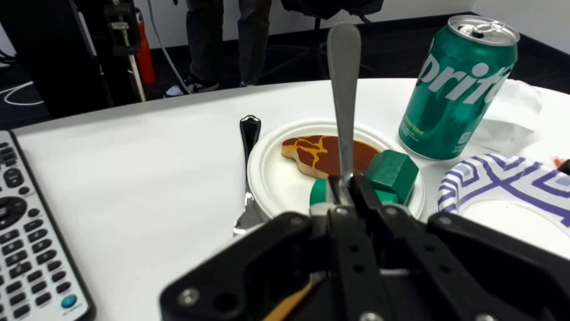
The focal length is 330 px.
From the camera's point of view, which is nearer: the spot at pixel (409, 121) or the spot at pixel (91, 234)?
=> the spot at pixel (91, 234)
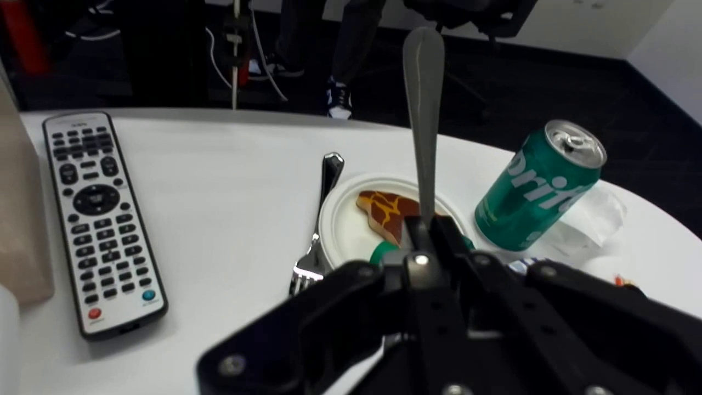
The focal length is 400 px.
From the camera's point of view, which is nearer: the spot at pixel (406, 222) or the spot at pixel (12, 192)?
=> the spot at pixel (406, 222)
